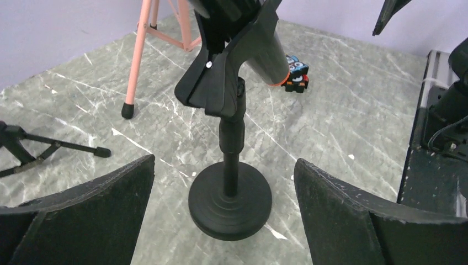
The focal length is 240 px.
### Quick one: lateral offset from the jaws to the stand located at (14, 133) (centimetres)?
From here, 26.4 centimetres to the left.

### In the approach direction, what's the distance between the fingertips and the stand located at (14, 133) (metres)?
Close to 0.099 metres.

